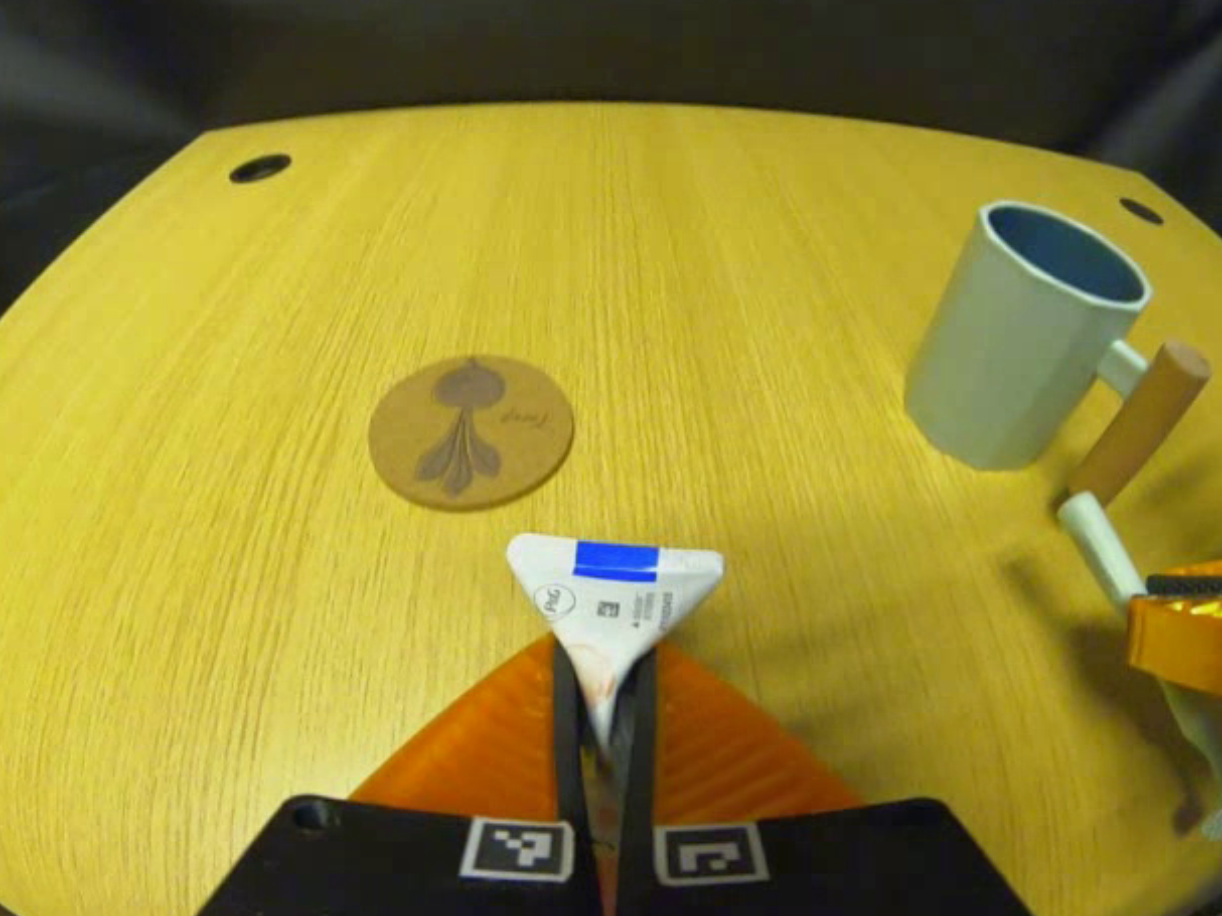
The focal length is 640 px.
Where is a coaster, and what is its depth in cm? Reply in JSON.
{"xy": [470, 431], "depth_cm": 25.0}
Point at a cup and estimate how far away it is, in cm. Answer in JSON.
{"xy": [1017, 335], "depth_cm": 20.1}
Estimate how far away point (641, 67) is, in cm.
52.7
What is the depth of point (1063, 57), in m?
0.467
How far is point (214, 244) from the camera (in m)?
0.369
